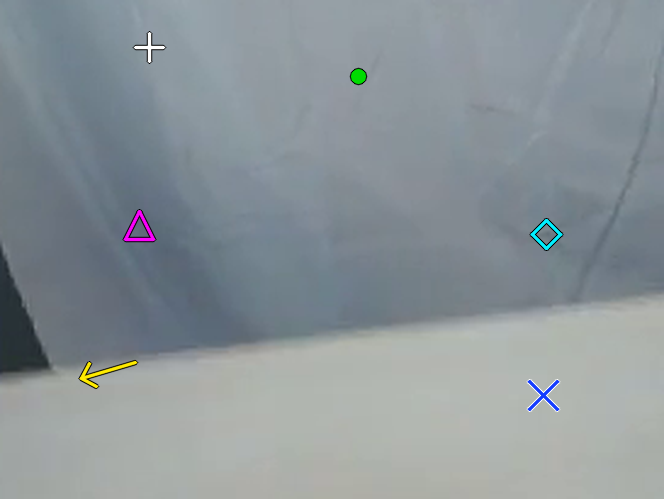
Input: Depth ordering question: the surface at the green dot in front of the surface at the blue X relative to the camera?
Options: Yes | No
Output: No
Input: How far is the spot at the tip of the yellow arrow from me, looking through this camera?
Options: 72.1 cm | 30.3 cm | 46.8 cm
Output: 72.1 cm
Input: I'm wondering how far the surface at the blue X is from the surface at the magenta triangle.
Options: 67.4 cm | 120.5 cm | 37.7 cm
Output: 37.7 cm
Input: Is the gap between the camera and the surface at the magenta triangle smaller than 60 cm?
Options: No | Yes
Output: No
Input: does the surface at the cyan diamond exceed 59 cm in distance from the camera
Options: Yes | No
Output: Yes
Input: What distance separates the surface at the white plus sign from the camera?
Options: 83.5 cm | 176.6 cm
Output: 83.5 cm
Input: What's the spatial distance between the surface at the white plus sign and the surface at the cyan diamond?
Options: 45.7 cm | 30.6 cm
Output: 30.6 cm
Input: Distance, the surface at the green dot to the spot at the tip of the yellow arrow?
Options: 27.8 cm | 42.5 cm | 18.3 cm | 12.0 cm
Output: 27.8 cm
